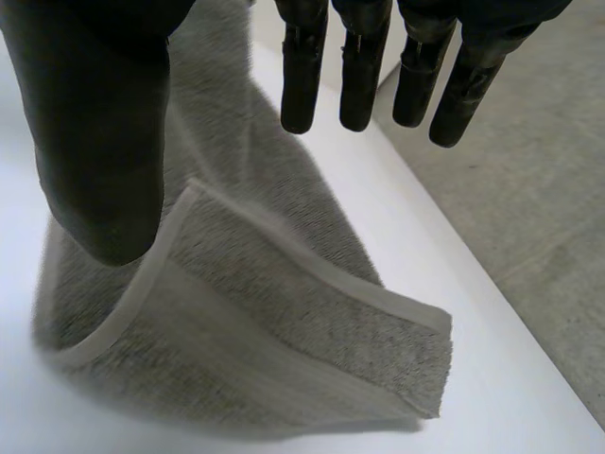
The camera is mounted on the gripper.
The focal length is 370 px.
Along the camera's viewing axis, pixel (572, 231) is 58.7 cm out.
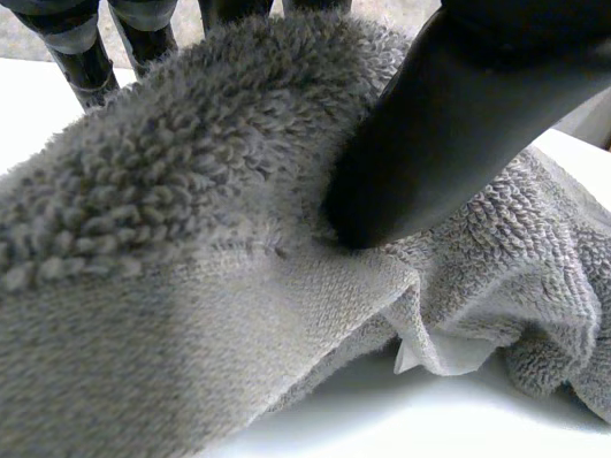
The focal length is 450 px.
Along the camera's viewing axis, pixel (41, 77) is 54.6 cm out.
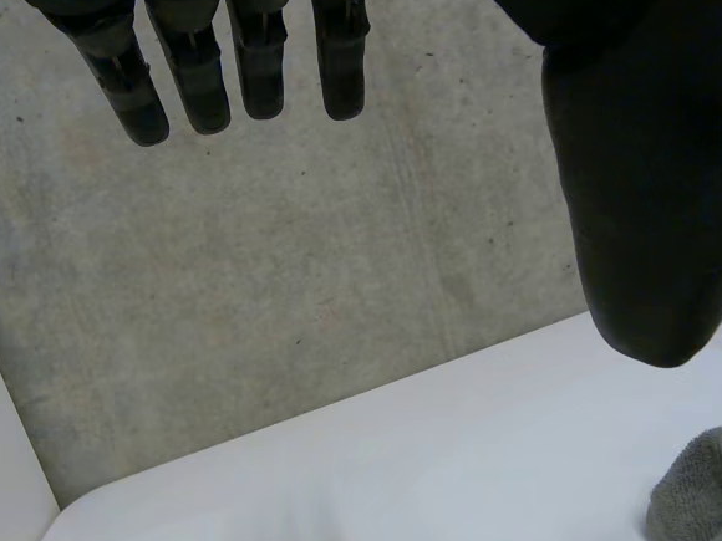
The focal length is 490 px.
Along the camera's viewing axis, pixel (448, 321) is 71.5 cm out.
